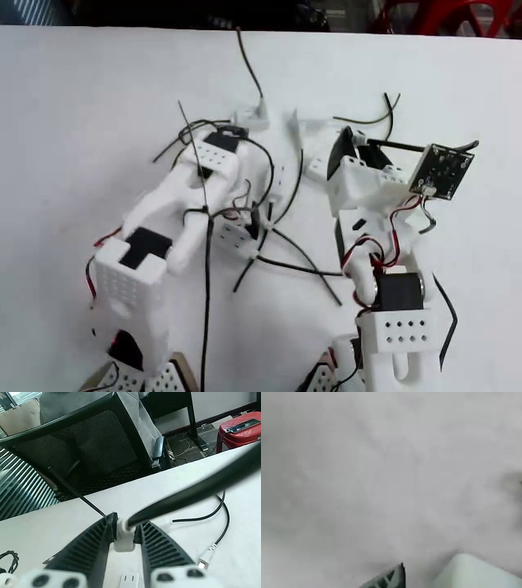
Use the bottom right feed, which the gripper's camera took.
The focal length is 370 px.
How far off is the table near 289,437 from whoever took this picture? A rough figure will do.
approx. 101 mm
what depth is point 323,578 at
A rough figure will do.
approx. 136 mm
Find out if point 518,527 is farther than 150 mm from the camera
no
Point 369,488 — depth? A rough figure will do.
approx. 107 mm
What distance separates point 485,505 from the camera? A rough figure will do.
approx. 104 mm
Is point 517,585 in excess of 64 mm from the lens?
yes
quick q: point 275,403 under 42 mm from the cam?
no
Would you say point 516,587 sits under 90 mm away from the camera?
no
